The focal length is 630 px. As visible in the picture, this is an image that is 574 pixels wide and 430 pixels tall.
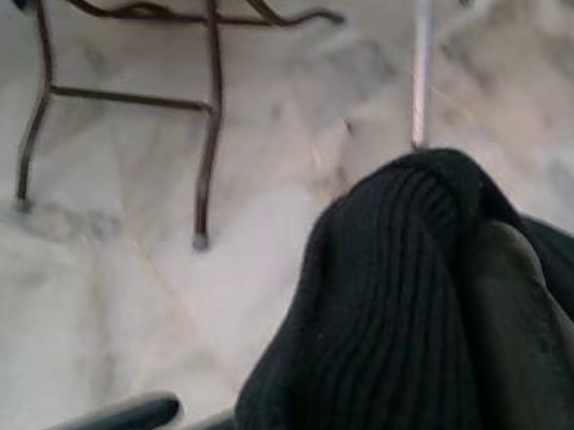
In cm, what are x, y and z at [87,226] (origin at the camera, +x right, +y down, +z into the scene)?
(-35.0, 2.0, 112.5)

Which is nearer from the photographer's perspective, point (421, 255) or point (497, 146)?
point (421, 255)

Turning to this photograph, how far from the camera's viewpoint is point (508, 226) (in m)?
0.08

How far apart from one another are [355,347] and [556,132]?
40.87 inches

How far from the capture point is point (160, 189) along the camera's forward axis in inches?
44.67

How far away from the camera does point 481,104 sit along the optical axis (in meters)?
1.07

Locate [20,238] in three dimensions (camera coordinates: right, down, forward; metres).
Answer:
(-0.475, 0.043, 1.151)

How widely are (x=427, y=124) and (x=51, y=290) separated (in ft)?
2.22

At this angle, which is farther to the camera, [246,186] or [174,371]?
[246,186]

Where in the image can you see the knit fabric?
[424,354]

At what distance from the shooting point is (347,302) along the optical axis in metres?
0.06

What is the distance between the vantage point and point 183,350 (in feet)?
3.04

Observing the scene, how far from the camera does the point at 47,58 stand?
115.1cm

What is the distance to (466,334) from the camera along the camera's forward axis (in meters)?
0.07

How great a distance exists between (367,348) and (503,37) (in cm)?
122.7

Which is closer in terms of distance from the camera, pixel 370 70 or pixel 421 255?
pixel 421 255

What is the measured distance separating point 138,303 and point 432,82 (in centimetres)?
64.4

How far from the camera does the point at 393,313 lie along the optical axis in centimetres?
6.3
